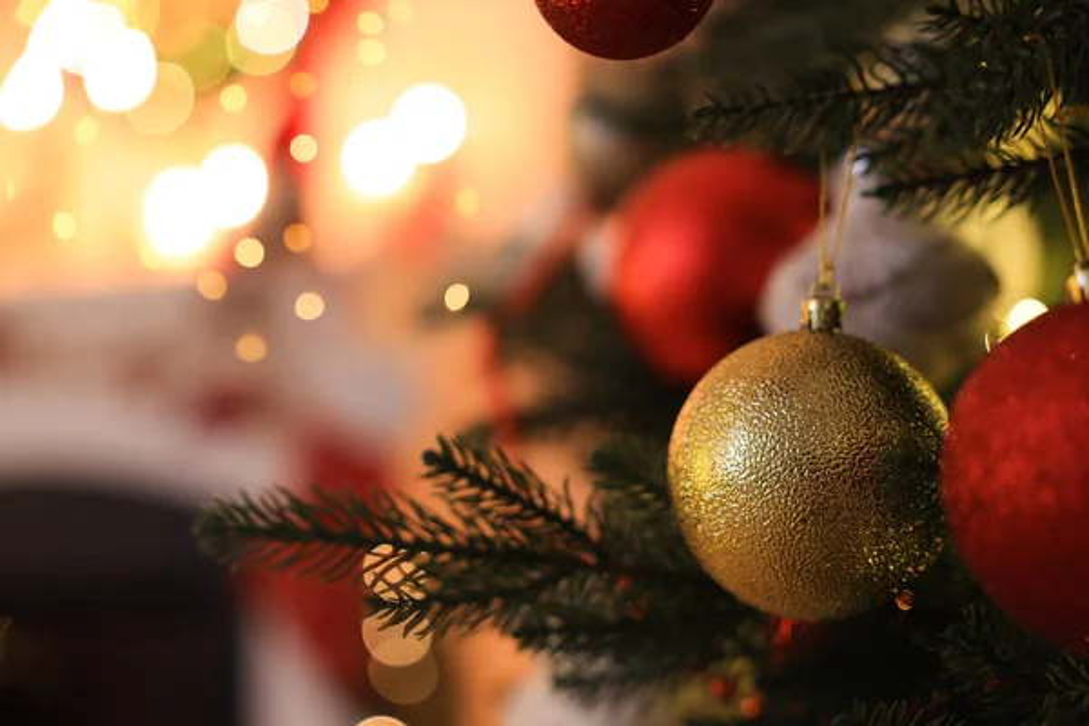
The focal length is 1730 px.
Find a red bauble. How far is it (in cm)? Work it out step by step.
Pixel: (705, 253)
Edge pixels: (643, 354), (765, 155)
Span in pixels = √((765 − 643)² + (354 − 155)²) = 233 px
Physical span ≈ 6.4 cm
Distance from the camera = focal length × physical span / span in pixels = 1730 × 6.4 / 233 = 47.5 cm
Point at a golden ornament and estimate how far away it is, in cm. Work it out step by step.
Pixel: (812, 472)
Edge pixels: (812, 302), (819, 618)
Span in pixels = √((819 − 812)² + (618 − 302)²) = 316 px
Physical span ≈ 6.2 cm
Distance from the camera = focal length × physical span / span in pixels = 1730 × 6.2 / 316 = 33.9 cm
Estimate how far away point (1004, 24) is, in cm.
32.9
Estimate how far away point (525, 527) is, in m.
0.393
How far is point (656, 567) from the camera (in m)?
0.396
